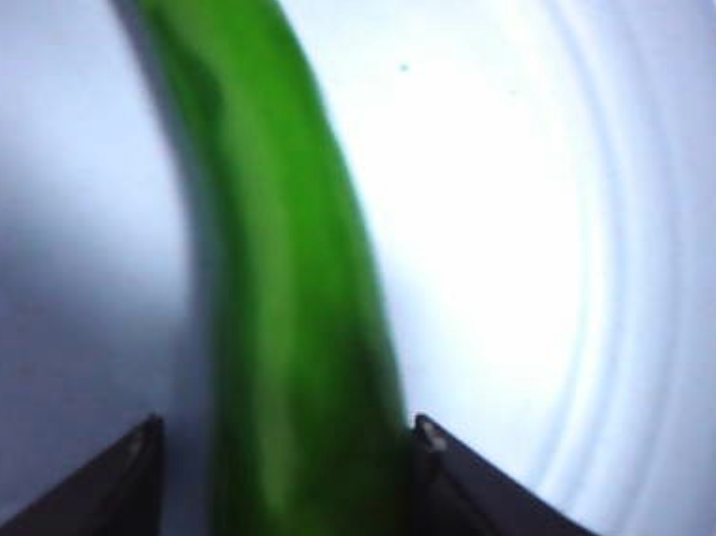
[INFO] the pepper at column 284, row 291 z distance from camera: 14 centimeters
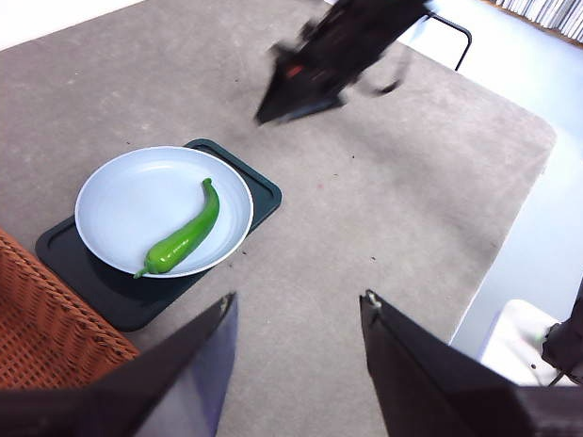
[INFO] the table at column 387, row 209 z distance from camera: 60 centimeters
